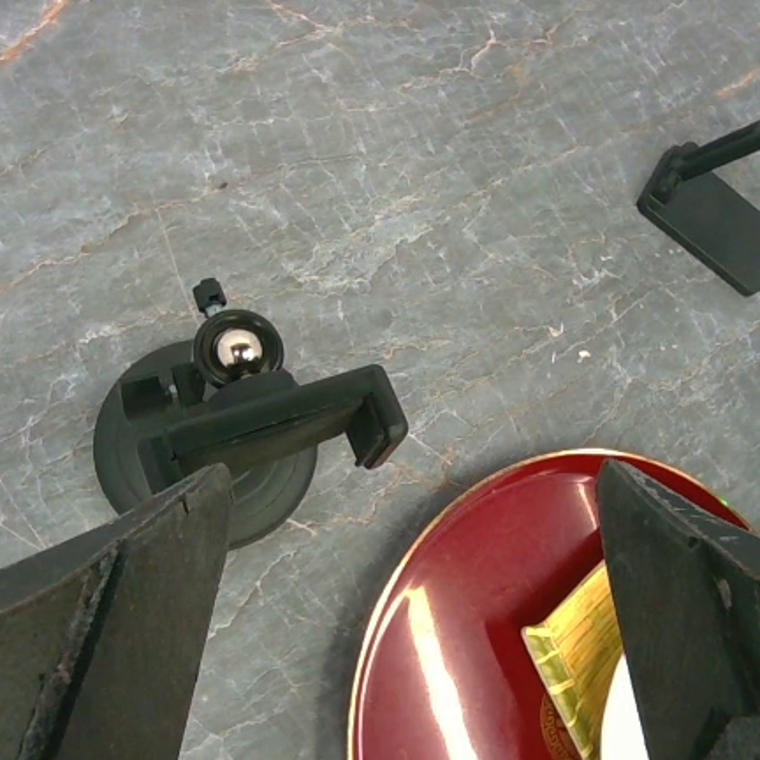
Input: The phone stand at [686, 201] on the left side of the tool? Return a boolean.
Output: False
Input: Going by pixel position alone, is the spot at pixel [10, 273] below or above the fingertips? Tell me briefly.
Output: The spot at pixel [10, 273] appears above the fingertips in the camera image.
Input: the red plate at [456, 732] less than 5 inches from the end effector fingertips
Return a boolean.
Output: False
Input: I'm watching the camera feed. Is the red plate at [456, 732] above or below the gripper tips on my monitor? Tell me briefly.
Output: The red plate at [456, 732] appears below the gripper tips in the 2D image.
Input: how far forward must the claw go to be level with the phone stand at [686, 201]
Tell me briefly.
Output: Around 13.9 inches forward.
